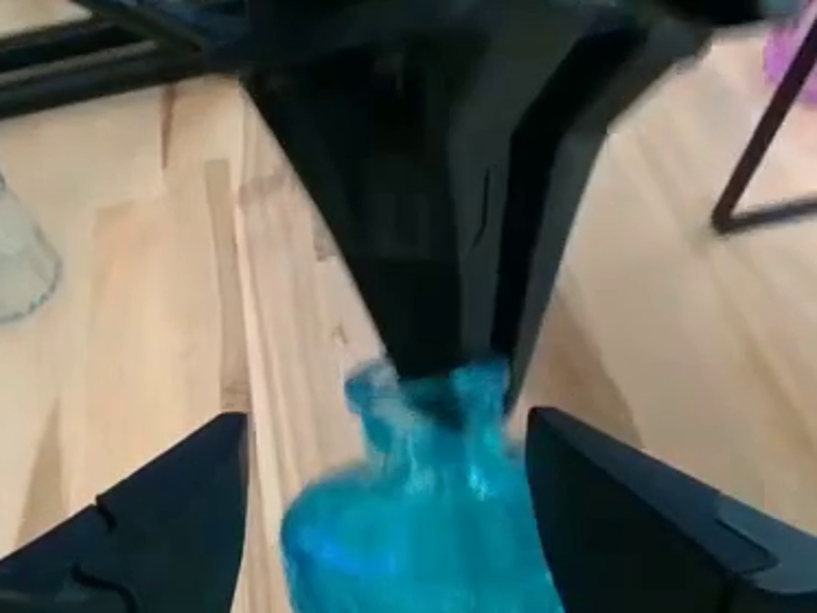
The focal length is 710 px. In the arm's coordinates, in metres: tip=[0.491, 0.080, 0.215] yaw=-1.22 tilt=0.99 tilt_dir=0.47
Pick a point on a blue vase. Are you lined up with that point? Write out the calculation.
Blue vase: at (423, 594)
Where the gripper would land if lowered straight down: (402, 483)
Offset right in the picture ≈ 0.001 m
Offset up in the picture ≈ -0.016 m
Picture right, in the arm's axes = (cos(yaw), sin(yaw)) = (cos(-1.22), sin(-1.22)) = (0.344, -0.939)
Picture up, in the arm's axes = (-sin(yaw), cos(yaw)) = (0.939, 0.344)
Move = offset right × picture right + offset up × picture up = 0.001 × (0.344, -0.939) + (-0.016) × (0.939, 0.344) = (-0.015, -0.006) m
New position = tip + move = (0.491, 0.080) + (-0.015, -0.006) = (0.476, 0.074) m
Length of the move = √((-0.015)² + (-0.006)²) = 0.016 m
Lined up (within 0.02 m)? 0.016 < 0.02, so yes
